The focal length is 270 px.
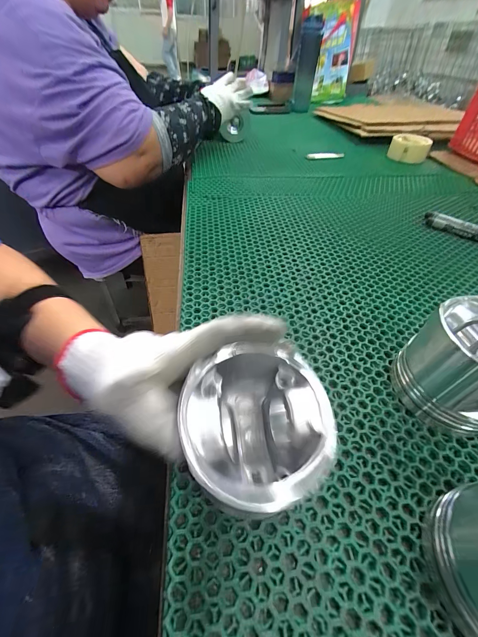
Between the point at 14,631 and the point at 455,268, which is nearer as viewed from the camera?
the point at 14,631

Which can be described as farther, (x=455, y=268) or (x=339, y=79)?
(x=339, y=79)

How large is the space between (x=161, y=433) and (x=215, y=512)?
0.282ft

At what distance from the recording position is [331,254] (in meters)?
0.422

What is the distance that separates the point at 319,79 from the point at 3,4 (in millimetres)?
1144

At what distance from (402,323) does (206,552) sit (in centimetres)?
30.6

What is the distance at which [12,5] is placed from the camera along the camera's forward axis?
429mm

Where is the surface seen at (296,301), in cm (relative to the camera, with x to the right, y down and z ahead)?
(7.4, -2.2, 34.7)

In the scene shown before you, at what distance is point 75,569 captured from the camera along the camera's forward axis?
0.826ft

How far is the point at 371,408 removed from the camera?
0.253m

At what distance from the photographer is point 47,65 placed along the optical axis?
0.457 meters

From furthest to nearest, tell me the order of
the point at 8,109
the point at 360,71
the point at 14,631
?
the point at 360,71
the point at 8,109
the point at 14,631

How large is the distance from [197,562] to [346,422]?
0.157 meters

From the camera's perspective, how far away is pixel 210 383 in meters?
0.184

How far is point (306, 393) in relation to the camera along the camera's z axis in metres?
0.175

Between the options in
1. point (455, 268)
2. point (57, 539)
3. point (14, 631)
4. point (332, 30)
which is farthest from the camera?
point (332, 30)

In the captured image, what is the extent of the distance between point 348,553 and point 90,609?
248 millimetres

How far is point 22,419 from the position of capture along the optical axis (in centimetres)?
34.3

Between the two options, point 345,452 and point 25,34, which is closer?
point 345,452

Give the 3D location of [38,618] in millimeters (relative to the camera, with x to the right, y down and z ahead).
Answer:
(-156, 232, 208)

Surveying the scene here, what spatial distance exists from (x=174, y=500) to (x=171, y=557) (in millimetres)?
32

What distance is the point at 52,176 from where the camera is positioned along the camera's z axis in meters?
0.604

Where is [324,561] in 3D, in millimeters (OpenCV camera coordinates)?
(58, 165, 181)
